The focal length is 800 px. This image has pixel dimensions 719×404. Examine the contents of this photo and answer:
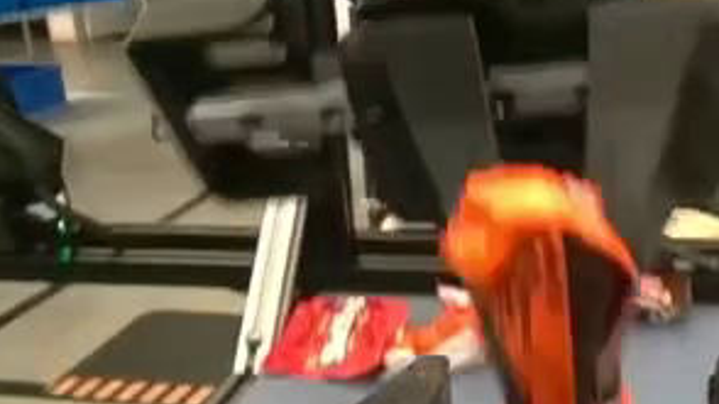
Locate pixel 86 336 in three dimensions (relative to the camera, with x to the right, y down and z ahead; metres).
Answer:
(-0.782, 0.401, 2.490)

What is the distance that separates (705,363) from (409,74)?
0.325 meters

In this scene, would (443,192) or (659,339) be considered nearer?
(443,192)

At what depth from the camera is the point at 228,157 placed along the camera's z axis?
0.212 metres

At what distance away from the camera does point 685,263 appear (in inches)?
18.92

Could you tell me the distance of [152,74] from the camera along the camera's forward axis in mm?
193

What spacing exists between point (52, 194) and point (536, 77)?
53.2 cm

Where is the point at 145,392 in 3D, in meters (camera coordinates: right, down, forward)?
(-0.533, 0.490, 2.128)

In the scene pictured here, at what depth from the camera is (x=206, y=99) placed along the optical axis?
199mm

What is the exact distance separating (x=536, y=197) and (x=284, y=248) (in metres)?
0.391

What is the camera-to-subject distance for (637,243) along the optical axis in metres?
0.140

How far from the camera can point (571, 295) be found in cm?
11.9

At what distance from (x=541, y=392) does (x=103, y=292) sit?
9.296 ft

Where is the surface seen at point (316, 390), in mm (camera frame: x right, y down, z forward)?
(-21, 102, 433)

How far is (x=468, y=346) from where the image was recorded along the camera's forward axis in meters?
0.427

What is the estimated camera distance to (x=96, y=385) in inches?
86.68

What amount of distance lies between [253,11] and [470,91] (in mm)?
51

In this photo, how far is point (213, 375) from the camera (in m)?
2.164

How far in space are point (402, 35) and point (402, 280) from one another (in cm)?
38.1
